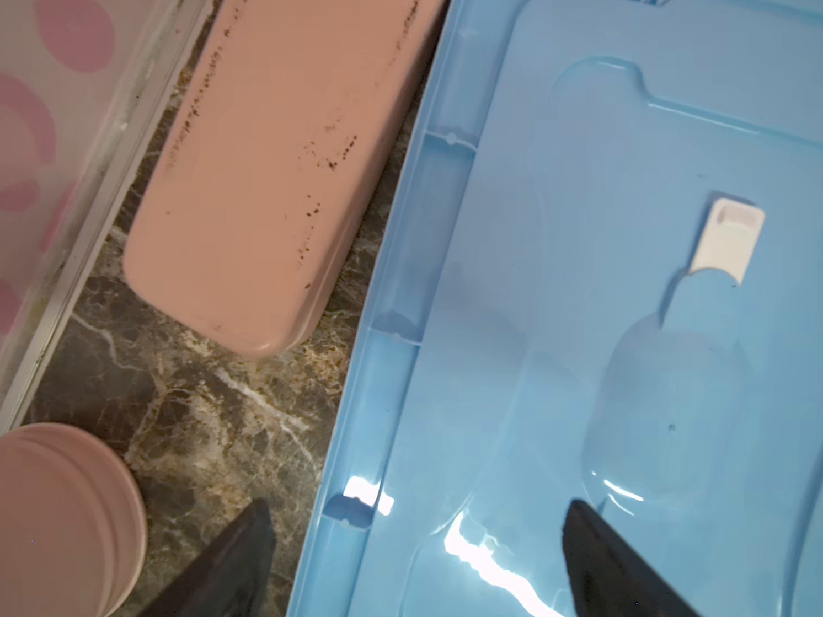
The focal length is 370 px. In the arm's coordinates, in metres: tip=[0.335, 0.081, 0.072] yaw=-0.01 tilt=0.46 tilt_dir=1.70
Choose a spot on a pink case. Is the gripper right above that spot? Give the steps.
Pink case: at (272, 168)
Where the gripper would land: (421, 440)
Offset right in the image ≈ -0.050 m
Offset up in the image ≈ 0.096 m
Image right, in the arm's axes = (cos(yaw), sin(yaw)) = (cos(-0.01), sin(-0.01)) = (1.000, -0.010)
Image up, in the arm's axes = (-sin(yaw), cos(yaw)) = (0.010, 1.000)
Move = offset right * image right + offset up * image up = -0.050 * (1.000, -0.010) + 0.096 * (0.010, 1.000) = (-0.049, 0.097) m
New position = tip + move = (0.335, 0.081) + (-0.049, 0.097) = (0.286, 0.178) m
Length of the move = sqrt((-0.049)^2 + 0.097^2) = 0.109 m
Lined up (within 0.02 m)? 0.109 >= 0.02, so no
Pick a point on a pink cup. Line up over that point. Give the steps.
Pink cup: at (14, 517)
Where the gripper would land: (421, 440)
Offset right in the image ≈ -0.138 m
Offset up in the image ≈ -0.016 m
Image right, in the arm's axes = (cos(yaw), sin(yaw)) = (cos(-0.01), sin(-0.01)) = (1.000, -0.010)
Image up, in the arm's axes = (-sin(yaw), cos(yaw)) = (0.010, 1.000)
Move = offset right * image right + offset up * image up = -0.138 * (1.000, -0.010) + (-0.016) * (0.010, 1.000) = (-0.138, -0.015) m
New position = tip + move = (0.335, 0.081) + (-0.138, -0.015) = (0.197, 0.066) m
Length of the move = sqrt((-0.138)^2 + (-0.015)^2) = 0.139 m
Lined up before moving (within 0.02 m)? 0.139 >= 0.02, so no
